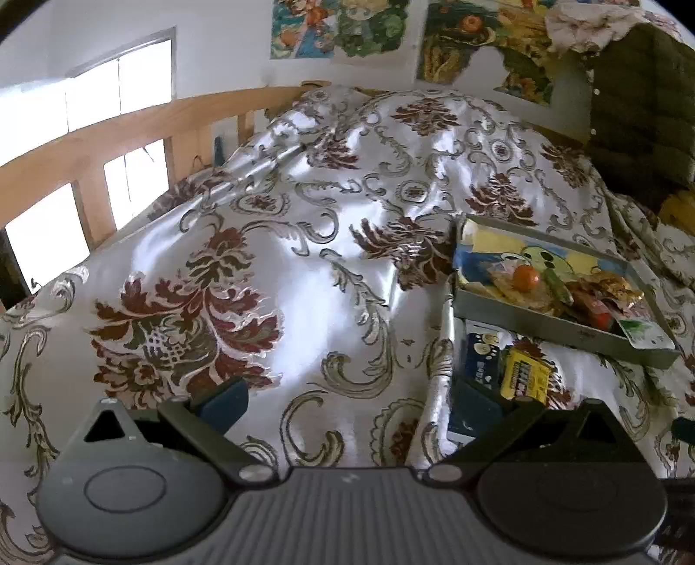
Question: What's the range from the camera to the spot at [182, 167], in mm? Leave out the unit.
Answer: 444

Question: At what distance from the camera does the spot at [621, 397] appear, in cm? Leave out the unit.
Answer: 26.9

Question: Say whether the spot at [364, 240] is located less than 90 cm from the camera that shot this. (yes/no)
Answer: yes

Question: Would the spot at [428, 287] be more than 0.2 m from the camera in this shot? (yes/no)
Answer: yes

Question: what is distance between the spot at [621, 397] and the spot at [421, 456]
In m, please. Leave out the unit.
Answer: 0.295

